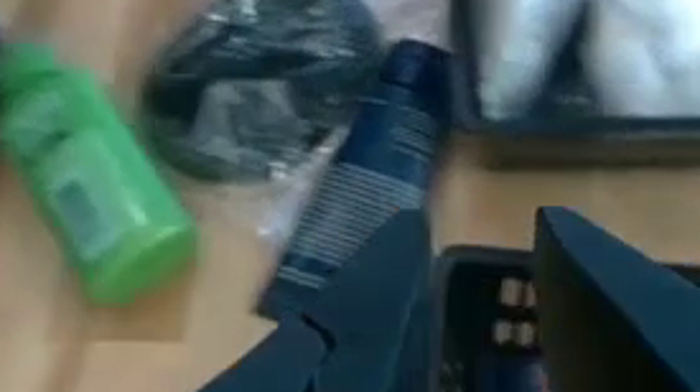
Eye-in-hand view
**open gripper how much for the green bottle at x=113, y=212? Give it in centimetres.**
The true width of the green bottle at x=113, y=212 is 3.5 centimetres.

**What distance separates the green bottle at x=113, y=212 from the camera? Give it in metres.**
The green bottle at x=113, y=212 appears at a camera distance of 0.256 metres.

